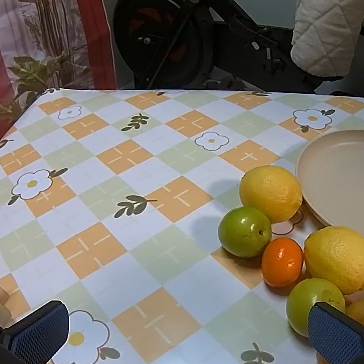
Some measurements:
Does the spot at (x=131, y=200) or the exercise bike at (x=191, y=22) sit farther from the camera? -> The exercise bike at (x=191, y=22)
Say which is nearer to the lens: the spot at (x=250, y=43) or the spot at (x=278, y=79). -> The spot at (x=250, y=43)
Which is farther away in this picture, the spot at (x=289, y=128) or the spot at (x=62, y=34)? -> The spot at (x=62, y=34)
